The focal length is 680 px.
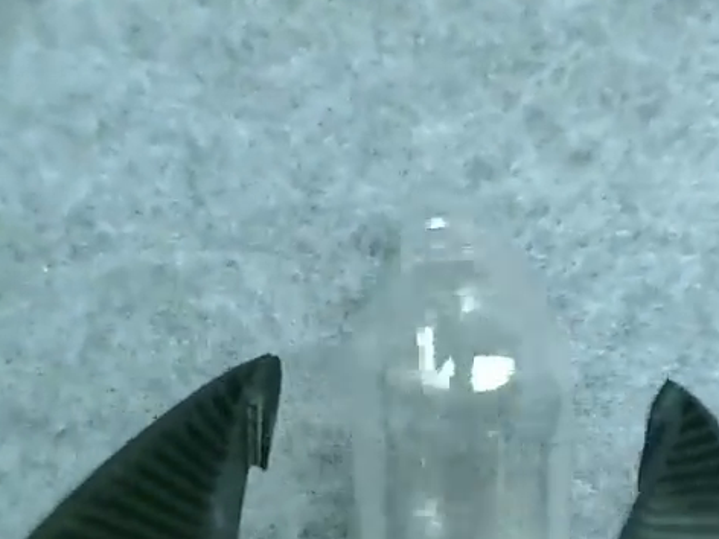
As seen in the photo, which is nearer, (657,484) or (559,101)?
(657,484)

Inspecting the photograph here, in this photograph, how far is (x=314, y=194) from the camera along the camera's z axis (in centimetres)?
13.3

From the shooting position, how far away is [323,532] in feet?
0.55

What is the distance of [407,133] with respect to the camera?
0.422 feet

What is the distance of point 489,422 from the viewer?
0.15 metres

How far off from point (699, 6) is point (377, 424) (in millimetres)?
103

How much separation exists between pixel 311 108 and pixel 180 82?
24mm

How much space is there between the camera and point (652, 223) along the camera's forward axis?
136 mm

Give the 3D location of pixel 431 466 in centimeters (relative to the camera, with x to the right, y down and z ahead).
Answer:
(1.6, 4.4, 15.4)

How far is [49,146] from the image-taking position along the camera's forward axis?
12.9 centimetres

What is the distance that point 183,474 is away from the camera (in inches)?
3.77

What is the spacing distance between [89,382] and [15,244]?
0.03 meters

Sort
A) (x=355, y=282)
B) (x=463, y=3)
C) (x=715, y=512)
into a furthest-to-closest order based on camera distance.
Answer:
(x=355, y=282) > (x=463, y=3) > (x=715, y=512)

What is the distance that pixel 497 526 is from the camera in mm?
156

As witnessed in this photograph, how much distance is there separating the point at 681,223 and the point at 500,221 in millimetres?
35

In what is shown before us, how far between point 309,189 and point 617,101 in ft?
0.20

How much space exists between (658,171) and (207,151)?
86 mm

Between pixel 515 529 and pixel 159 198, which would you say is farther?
pixel 515 529

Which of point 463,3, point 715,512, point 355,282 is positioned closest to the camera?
point 715,512

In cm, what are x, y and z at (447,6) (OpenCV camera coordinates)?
(1.5, -4.6, 12.0)

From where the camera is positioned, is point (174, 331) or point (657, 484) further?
point (174, 331)

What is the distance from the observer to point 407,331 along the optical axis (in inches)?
5.70

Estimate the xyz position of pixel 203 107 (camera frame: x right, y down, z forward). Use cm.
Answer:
(-2.9, -3.0, 12.6)
